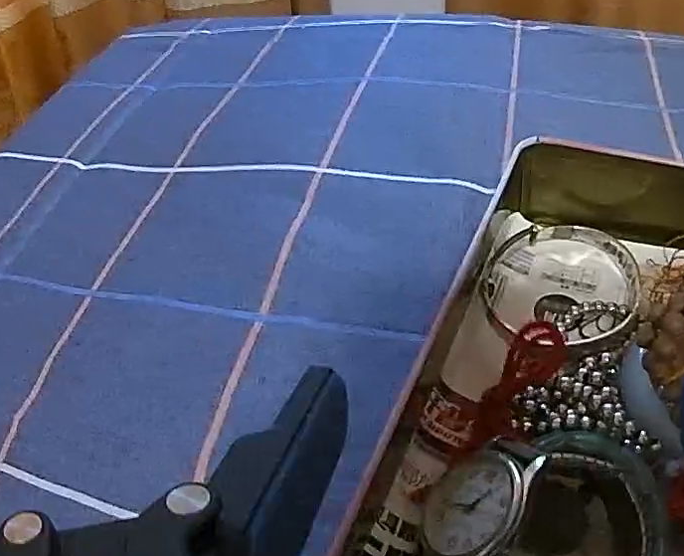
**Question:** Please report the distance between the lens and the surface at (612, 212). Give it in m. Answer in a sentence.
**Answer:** The surface at (612, 212) appears at a camera distance of 0.233 m.

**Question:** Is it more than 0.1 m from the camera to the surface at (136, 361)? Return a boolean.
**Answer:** True

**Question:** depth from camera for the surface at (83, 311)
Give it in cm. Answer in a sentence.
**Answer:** Relative to the camera, the surface at (83, 311) sits at a depth of 25.8 cm.

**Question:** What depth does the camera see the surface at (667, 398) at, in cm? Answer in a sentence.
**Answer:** The surface at (667, 398) lies at roughly 14.9 cm from the camera.

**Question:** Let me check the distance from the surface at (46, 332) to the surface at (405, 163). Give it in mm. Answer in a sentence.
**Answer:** The actual distance between the surface at (46, 332) and the surface at (405, 163) is close to 190 mm.

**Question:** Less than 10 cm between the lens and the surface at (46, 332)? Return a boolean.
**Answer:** False

